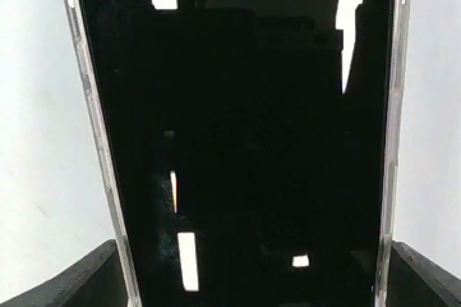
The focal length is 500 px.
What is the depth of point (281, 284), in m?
0.140
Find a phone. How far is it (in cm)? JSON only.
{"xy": [238, 13], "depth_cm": 10.6}
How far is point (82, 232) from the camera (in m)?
0.292
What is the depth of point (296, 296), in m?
0.142
